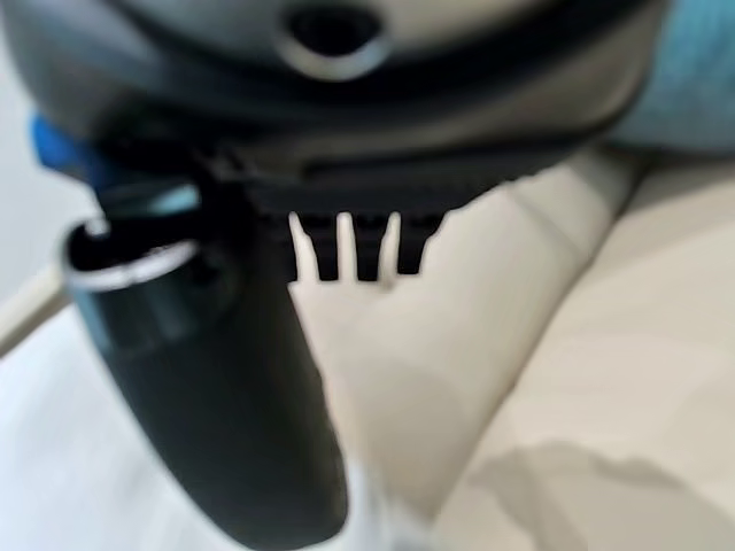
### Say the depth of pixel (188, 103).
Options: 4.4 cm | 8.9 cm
4.4 cm

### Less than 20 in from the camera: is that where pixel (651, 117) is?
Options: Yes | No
Yes

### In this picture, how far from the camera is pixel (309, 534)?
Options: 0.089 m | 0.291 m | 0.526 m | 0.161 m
0.089 m

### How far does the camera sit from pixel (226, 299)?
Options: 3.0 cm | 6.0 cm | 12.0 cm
6.0 cm

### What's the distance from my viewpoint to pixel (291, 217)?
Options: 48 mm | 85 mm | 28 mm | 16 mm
85 mm

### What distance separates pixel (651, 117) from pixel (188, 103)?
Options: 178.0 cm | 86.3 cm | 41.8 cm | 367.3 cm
41.8 cm

